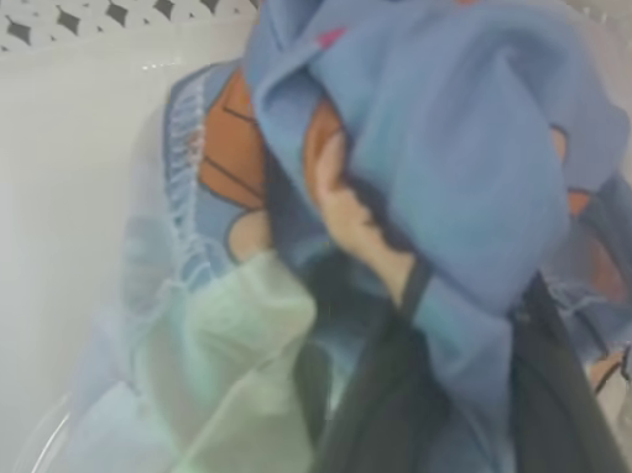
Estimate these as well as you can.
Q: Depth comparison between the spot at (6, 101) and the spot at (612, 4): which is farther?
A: spot at (6, 101)
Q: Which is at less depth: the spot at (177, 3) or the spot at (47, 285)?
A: spot at (177, 3)
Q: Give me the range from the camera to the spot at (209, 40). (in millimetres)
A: 189
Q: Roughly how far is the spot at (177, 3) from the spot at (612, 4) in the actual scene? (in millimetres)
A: 113
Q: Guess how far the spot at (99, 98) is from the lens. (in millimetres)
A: 203
